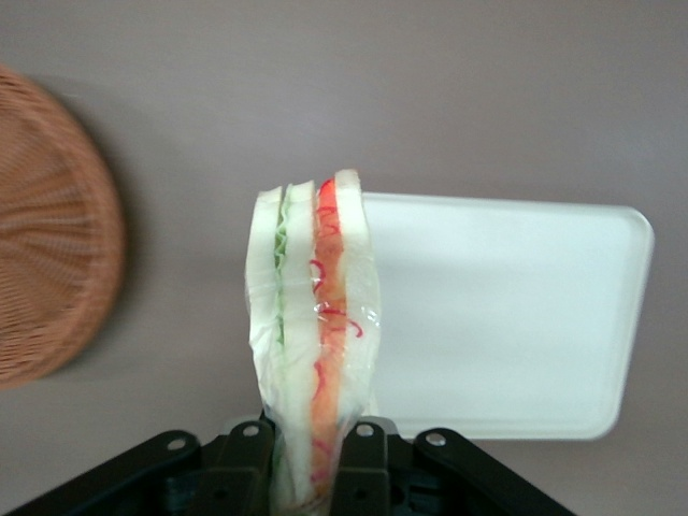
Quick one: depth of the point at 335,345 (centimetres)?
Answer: 13.0 cm
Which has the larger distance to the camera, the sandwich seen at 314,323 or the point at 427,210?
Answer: the point at 427,210
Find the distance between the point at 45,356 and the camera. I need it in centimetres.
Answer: 36.8 cm
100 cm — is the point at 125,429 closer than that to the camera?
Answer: yes
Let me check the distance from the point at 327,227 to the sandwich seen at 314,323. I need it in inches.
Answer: 1.4 in
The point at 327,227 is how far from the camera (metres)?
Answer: 0.150 m
